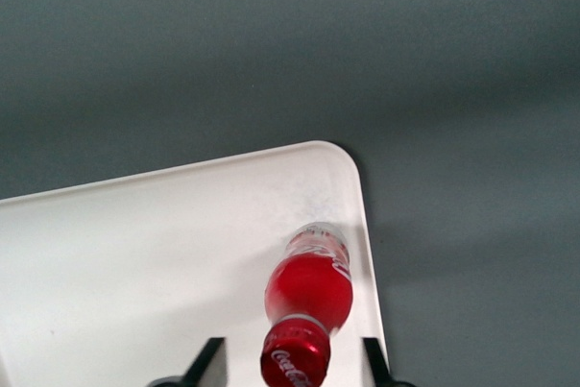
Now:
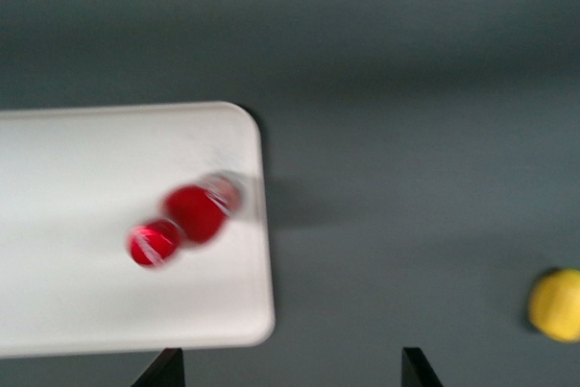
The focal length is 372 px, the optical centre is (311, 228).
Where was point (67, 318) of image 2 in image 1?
out of view
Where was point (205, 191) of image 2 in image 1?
[328, 260]
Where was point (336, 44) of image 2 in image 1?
[441, 54]
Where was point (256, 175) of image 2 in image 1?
[359, 223]
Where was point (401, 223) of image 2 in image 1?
[543, 260]
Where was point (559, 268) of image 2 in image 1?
out of view
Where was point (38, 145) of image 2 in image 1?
[106, 219]
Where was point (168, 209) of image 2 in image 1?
[288, 296]
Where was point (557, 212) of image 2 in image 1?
out of view
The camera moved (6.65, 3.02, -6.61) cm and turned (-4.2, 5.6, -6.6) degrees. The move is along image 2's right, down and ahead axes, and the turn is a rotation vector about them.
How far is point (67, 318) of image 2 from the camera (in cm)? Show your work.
Same point in image 1: out of view, so can't triangulate
Depth by eye ≈ 41.5 cm
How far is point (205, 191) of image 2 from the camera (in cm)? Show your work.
Same point in image 1: (328, 260)
Lens distortion: small
Corrected for the turn = (328, 260) rotated by (4.2, -5.6, 6.6) degrees = (289, 232)
Disparity in x = 289 - 205 = 84 px
Pixels from centre = 289 - 311 = -22 px
Depth = (focal length · move right - pixels from centre · move ahead) / disparity = (372 · 6.65 - (-22) · (-6.61)) / 84 = (2473.8 - 145.42) / 84 = 2328.38 / 84 = 27.7 cm
